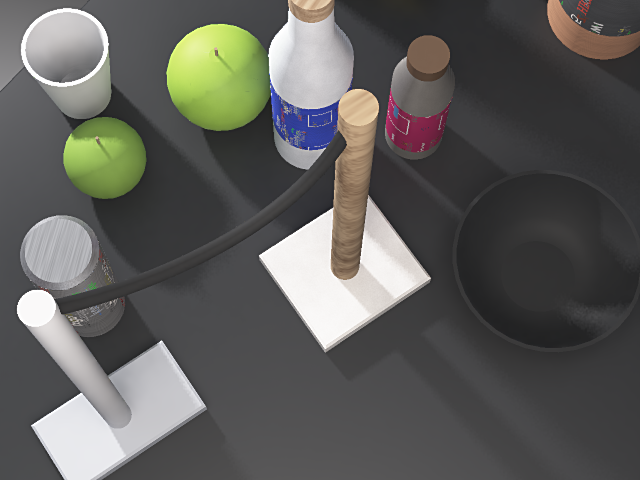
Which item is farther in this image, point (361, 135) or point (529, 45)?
point (529, 45)

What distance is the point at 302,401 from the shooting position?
0.942 metres

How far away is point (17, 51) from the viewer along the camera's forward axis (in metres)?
1.856

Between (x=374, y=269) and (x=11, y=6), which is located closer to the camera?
(x=374, y=269)

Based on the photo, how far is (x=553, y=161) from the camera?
1007 mm

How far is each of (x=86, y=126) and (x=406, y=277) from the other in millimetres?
270

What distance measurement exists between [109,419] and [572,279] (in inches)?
14.46

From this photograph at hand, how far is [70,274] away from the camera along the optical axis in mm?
833

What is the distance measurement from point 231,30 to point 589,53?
0.974ft

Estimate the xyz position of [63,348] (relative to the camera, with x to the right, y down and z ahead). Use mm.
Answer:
(-142, 60, 693)

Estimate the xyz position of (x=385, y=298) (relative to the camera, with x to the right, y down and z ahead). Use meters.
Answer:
(0.050, 0.044, 0.953)

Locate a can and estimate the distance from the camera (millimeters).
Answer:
(71,269), 834 millimeters

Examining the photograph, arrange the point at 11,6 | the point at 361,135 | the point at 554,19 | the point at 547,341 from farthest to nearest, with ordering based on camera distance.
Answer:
the point at 11,6 → the point at 554,19 → the point at 547,341 → the point at 361,135

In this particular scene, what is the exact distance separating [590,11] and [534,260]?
0.199 meters

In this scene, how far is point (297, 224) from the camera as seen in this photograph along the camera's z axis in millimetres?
988

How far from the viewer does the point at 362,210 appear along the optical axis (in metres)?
0.821

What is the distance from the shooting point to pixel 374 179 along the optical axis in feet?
3.282

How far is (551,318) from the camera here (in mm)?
960

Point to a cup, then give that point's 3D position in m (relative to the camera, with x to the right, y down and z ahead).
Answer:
(70, 59), at (-0.201, -0.145, 1.010)
